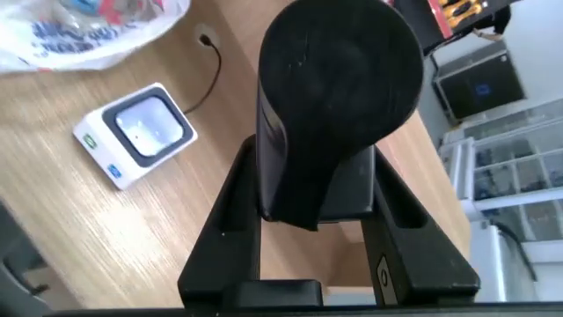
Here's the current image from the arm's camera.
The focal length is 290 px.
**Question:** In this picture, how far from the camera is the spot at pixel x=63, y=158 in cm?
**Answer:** Approx. 34.9 centimeters

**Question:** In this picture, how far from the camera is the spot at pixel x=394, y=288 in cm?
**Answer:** Approx. 7.3 centimeters

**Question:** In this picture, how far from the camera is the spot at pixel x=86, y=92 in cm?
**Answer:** Approx. 38.9 centimeters

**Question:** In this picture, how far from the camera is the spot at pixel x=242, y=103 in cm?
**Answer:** Approx. 57.6 centimeters

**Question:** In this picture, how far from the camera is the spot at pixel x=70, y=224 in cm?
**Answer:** Approx. 33.5 centimeters

